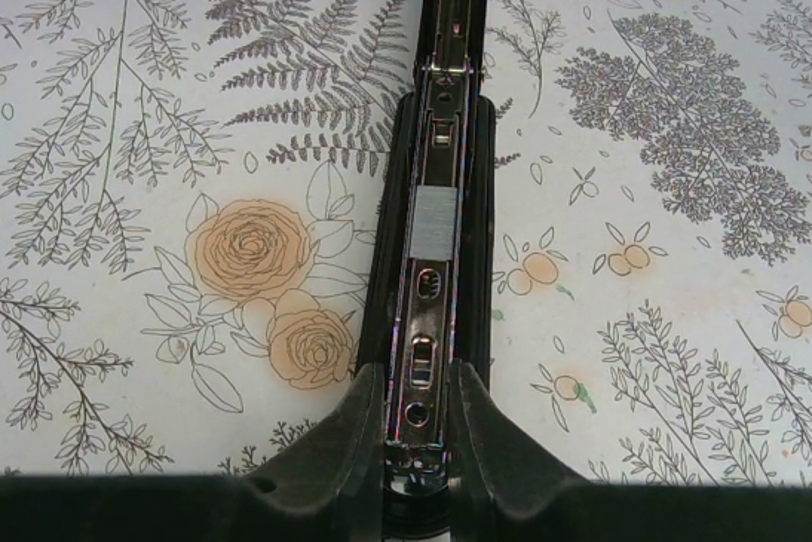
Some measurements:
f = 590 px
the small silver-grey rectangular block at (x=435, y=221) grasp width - 1.2 cm
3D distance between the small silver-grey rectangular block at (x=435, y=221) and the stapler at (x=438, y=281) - 1.9 cm
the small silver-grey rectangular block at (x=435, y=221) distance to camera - 16.9 cm
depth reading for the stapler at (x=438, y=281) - 16.1 cm
